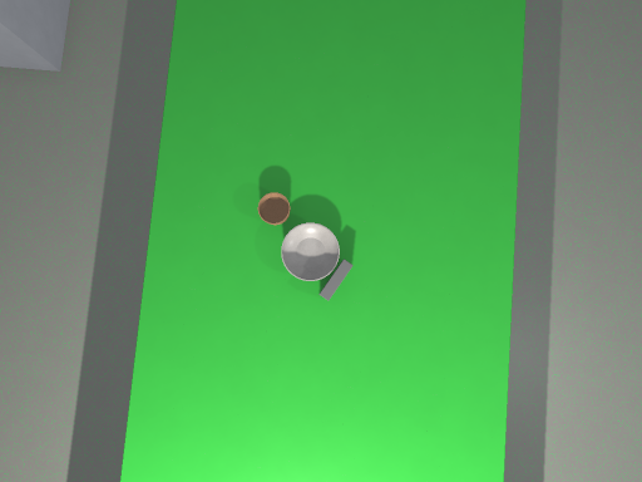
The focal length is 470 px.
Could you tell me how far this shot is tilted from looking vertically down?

5 degrees

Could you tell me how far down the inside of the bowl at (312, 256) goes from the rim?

1.0 in

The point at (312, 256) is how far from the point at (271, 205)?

5.6 in

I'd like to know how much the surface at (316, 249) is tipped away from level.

1 degree

